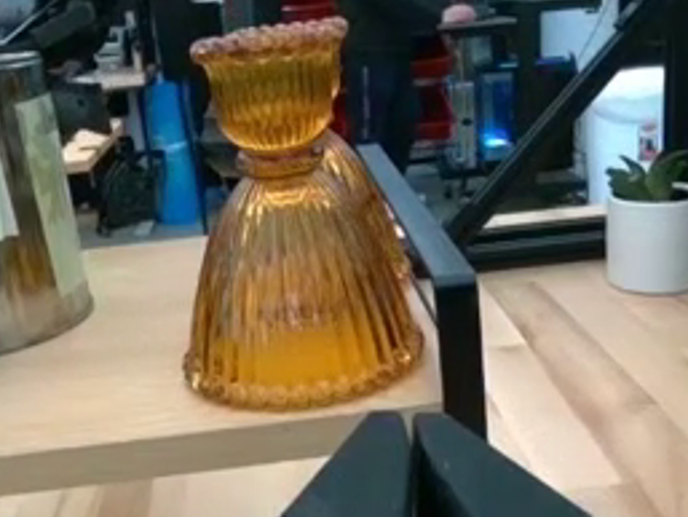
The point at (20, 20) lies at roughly 0.547 meters from the camera.
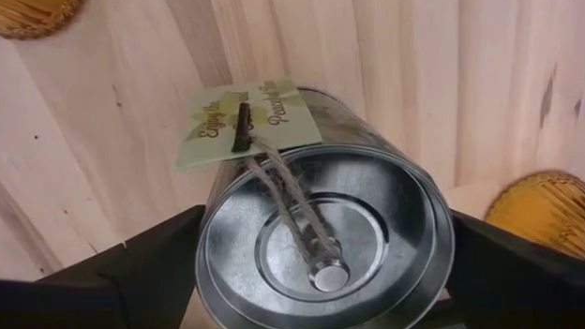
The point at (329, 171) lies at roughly 0.082 meters from the camera.
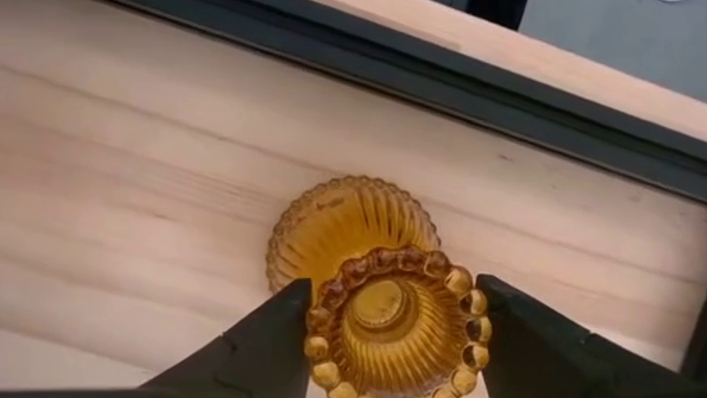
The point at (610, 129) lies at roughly 0.169 meters from the camera.
